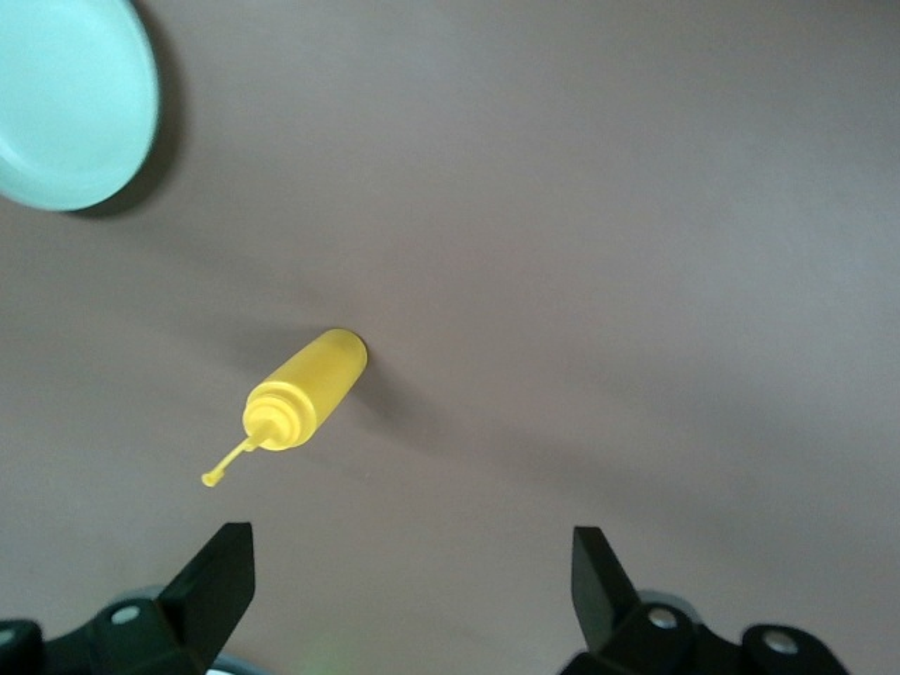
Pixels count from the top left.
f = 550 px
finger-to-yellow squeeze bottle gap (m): 0.199
